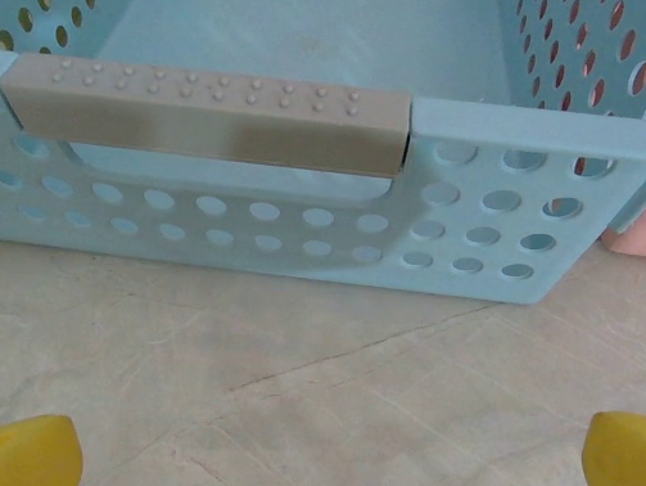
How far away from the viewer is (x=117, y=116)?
0.10m

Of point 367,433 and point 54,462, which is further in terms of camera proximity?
point 367,433

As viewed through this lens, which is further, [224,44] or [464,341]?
[224,44]

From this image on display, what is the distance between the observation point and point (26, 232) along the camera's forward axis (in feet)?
0.54

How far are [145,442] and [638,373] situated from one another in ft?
0.49

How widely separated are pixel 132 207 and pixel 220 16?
156mm

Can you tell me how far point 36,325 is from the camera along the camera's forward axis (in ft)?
0.52

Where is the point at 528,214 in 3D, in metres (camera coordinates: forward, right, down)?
(0.123, 0.051, -0.007)

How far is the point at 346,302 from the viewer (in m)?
0.16

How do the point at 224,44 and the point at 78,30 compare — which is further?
the point at 224,44

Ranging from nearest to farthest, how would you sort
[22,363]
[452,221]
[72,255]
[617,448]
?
1. [617,448]
2. [452,221]
3. [22,363]
4. [72,255]

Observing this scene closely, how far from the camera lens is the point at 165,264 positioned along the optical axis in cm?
17.2

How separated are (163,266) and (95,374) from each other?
4.1cm

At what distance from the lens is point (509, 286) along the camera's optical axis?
155 mm

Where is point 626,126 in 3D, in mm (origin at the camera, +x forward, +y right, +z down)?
(96, 58, -22)

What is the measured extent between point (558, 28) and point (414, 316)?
12.3 cm

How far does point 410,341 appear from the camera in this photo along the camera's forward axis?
0.16 m

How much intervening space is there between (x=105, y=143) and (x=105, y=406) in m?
0.08

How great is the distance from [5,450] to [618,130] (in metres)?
0.12

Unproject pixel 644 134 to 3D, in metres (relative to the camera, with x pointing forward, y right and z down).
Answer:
(0.095, 0.061, -0.021)

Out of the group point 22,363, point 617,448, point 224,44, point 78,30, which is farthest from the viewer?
point 224,44

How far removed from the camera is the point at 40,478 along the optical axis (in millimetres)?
82

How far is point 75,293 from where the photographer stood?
164mm
